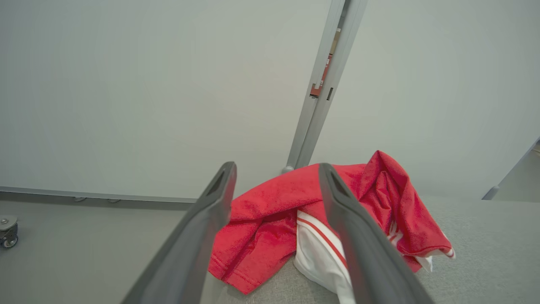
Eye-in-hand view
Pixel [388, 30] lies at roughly 50.7cm from the camera.
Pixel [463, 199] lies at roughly 46.4cm from the camera.
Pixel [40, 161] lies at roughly 54.0cm from the camera.
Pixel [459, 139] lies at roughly 71.5cm from the camera.
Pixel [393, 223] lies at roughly 22.7cm from the camera.
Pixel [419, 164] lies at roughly 75.0cm from the camera.
